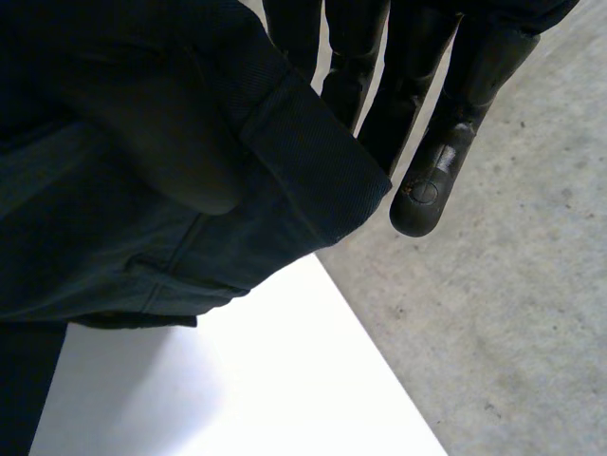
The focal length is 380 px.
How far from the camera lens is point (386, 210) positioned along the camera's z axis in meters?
0.694

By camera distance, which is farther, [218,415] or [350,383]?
[350,383]

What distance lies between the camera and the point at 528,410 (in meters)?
0.579

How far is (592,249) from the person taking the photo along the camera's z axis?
552 mm

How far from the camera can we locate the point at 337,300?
27.13 inches

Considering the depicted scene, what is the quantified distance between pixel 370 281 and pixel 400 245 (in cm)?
8.8

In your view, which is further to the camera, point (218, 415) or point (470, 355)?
point (470, 355)

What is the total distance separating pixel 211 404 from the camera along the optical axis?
389 mm

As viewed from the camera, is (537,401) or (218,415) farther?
(537,401)

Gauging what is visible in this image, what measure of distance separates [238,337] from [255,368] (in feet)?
0.140

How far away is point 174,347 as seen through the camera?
404 millimetres

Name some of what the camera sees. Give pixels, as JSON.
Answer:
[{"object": "shorts", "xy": [115, 237]}]

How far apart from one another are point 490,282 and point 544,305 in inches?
3.21

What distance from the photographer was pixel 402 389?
0.656 meters

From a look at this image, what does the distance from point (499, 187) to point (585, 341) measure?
10.29 inches

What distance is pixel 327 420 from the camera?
0.483m

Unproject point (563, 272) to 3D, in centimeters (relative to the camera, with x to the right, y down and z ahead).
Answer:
(40.4, 7.2, 56.7)

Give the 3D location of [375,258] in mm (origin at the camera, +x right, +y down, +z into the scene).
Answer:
(140, 64, 701)
